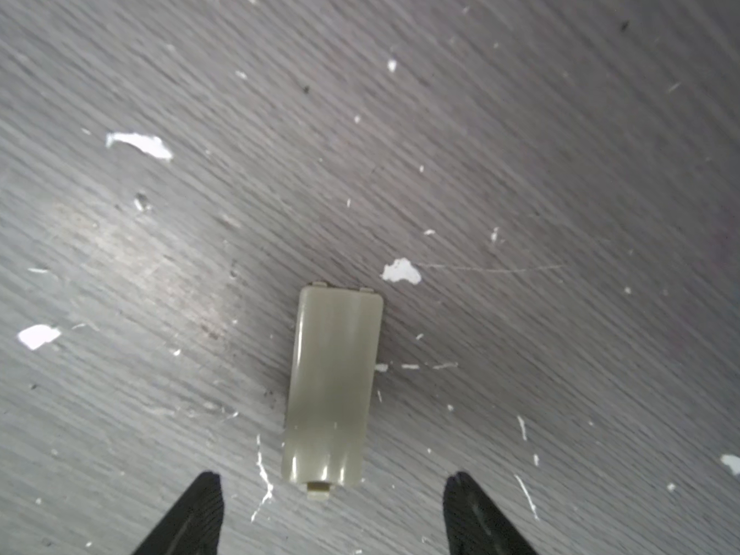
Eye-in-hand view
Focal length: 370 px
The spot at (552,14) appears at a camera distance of 3.8 inches.
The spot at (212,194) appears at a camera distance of 3.7 inches.
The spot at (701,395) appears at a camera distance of 5.2 inches.
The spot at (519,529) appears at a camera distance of 5.4 inches.
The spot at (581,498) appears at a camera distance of 5.4 inches.
